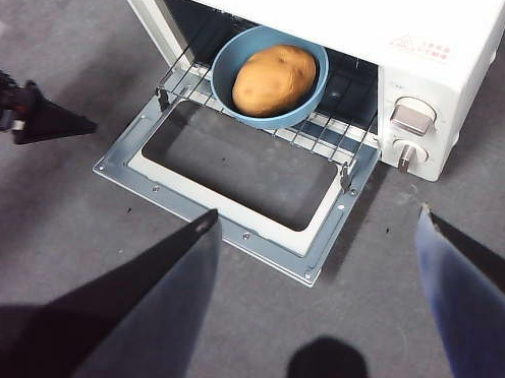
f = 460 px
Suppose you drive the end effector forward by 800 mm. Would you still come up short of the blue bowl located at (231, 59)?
No
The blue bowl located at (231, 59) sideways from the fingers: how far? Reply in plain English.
Looks like 89 mm to the left.
